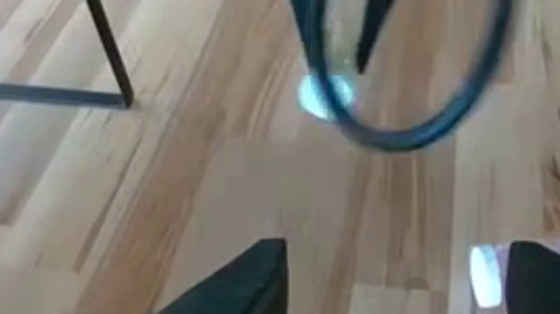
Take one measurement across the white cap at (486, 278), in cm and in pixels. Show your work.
Physical size ≈ 2.7 cm
Opposite edges: (486, 245), (486, 306)
Size in the image = 306 − 245 = 61 px
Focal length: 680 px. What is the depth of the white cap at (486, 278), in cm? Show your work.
Distance from the camera = focal length × physical size / size in the image = 680 × 2.7 / 61 = 30.1 cm
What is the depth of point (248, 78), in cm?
41.0
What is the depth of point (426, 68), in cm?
40.8
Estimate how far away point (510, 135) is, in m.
0.367
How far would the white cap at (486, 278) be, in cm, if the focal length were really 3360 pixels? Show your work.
Distance from the camera = focal length × physical size / size in the image = 3360 × 2.7 / 61 = 148.7 cm
